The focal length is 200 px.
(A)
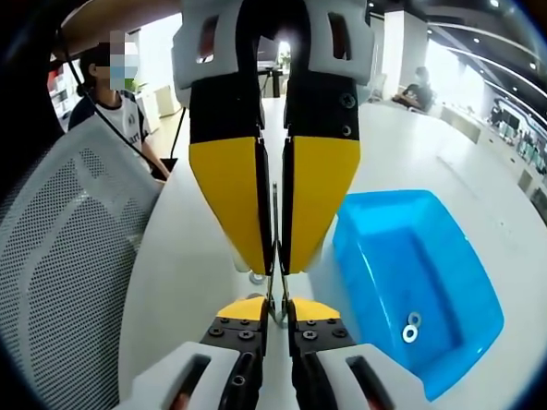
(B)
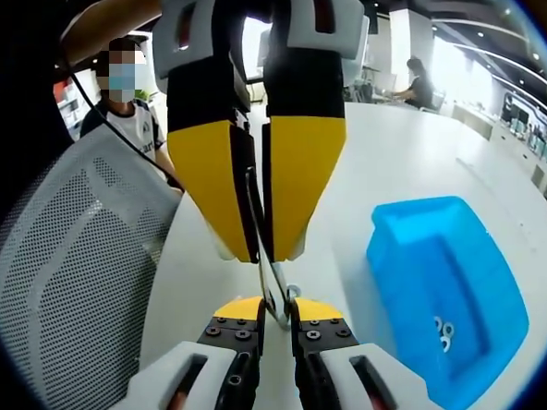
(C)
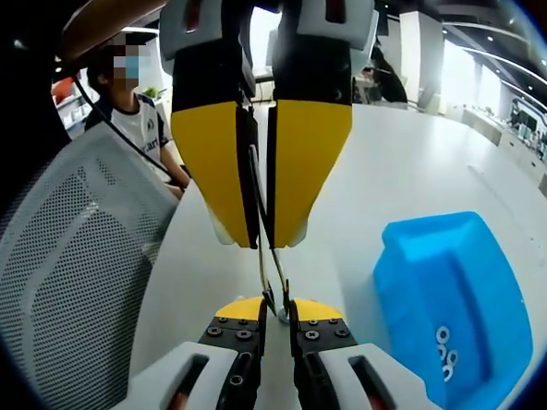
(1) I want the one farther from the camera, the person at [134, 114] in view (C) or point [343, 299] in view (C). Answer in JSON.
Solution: {"answer": "person at [134, 114] in view (C)"}
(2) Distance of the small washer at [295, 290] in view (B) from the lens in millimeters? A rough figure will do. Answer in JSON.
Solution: {"answer_mm": 147}
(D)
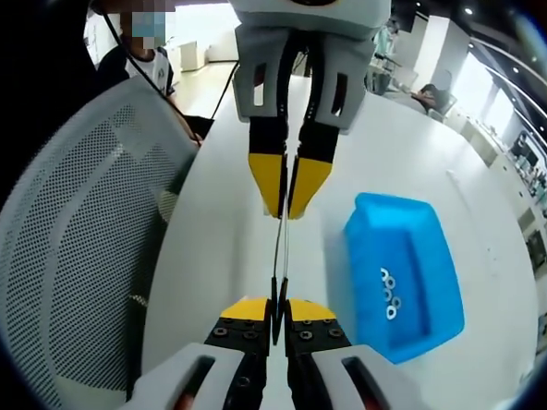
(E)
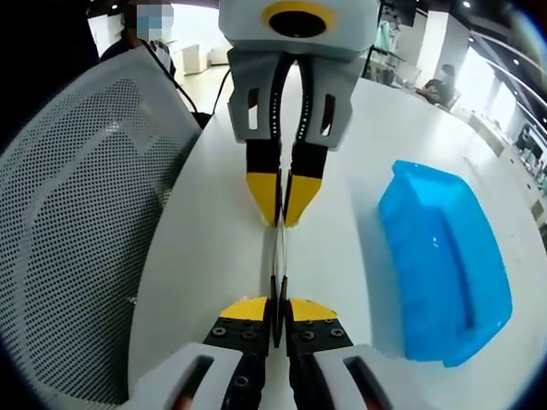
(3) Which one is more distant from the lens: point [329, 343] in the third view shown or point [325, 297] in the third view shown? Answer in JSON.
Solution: {"answer": "point [325, 297] in the third view shown"}
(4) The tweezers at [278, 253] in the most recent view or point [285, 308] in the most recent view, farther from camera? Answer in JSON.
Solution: {"answer": "tweezers at [278, 253] in the most recent view"}
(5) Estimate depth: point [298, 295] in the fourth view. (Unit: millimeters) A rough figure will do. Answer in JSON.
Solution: {"answer_mm": 172}
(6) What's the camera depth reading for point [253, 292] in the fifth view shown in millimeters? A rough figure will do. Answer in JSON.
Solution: {"answer_mm": 124}
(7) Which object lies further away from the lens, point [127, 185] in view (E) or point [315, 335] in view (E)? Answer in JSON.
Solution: {"answer": "point [127, 185] in view (E)"}
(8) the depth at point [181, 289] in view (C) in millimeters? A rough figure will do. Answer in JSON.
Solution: {"answer_mm": 148}
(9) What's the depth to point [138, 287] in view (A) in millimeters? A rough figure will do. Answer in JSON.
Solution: {"answer_mm": 144}
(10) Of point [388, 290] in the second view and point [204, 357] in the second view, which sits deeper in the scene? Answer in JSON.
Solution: {"answer": "point [388, 290] in the second view"}
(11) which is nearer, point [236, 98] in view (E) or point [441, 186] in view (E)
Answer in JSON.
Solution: {"answer": "point [236, 98] in view (E)"}
